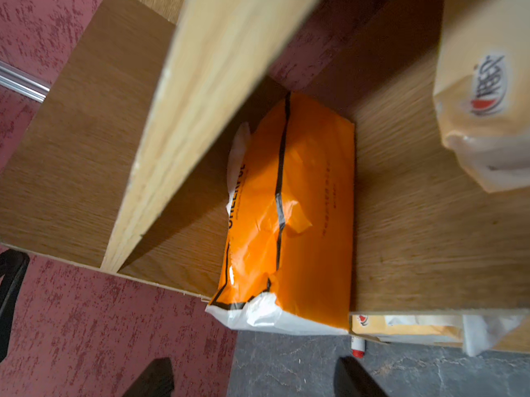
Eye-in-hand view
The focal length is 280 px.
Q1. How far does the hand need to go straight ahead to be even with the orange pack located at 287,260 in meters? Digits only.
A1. 0.071

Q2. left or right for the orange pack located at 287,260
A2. right

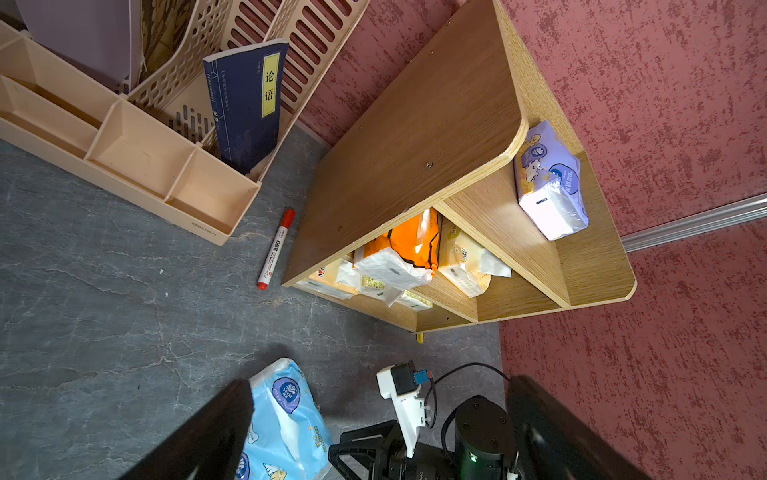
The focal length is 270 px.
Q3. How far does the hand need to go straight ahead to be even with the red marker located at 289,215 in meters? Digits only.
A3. 0.386

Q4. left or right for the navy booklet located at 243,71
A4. left

